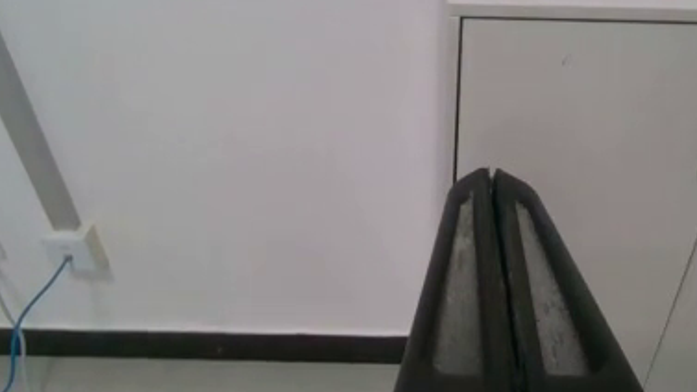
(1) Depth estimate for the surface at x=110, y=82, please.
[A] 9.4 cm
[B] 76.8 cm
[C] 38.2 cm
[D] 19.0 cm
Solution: B
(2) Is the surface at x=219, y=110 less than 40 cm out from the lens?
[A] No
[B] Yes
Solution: A
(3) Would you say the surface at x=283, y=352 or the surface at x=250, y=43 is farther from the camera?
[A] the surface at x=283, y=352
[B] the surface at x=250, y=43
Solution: A
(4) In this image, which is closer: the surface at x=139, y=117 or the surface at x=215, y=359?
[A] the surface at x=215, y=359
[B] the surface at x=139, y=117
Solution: B
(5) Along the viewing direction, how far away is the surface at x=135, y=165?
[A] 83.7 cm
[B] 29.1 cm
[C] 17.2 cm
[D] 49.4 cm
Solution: A
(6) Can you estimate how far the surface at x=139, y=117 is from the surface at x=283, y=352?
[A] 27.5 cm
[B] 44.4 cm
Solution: B
